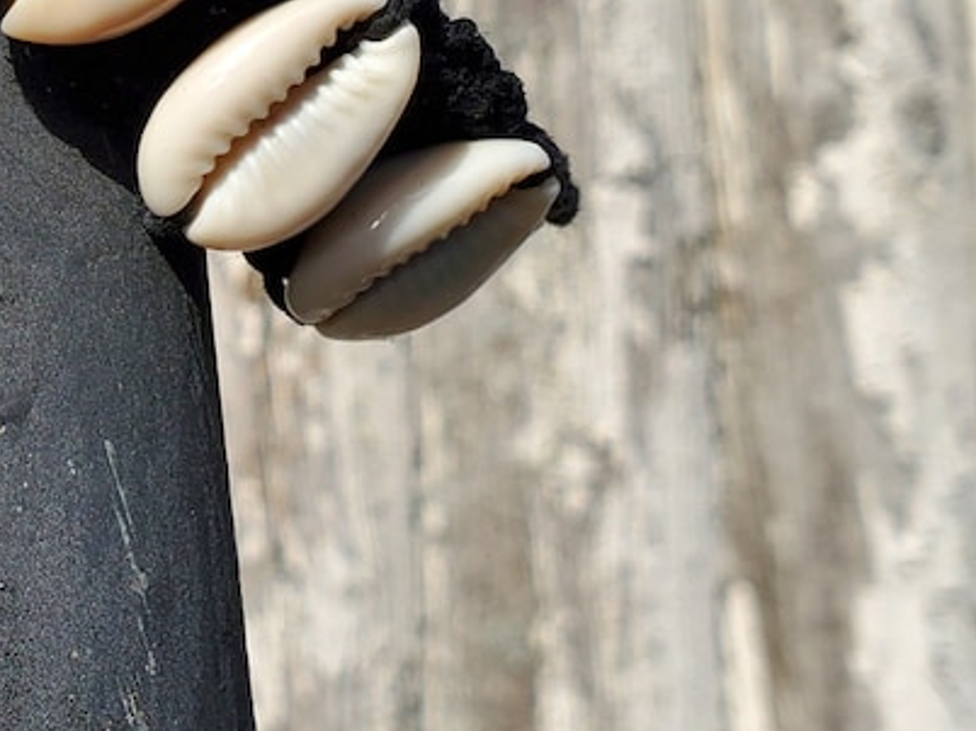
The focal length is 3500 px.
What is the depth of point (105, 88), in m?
0.194
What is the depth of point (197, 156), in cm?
19.0
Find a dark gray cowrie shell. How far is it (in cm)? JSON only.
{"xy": [418, 236], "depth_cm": 19.9}
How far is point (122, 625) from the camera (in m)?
0.186
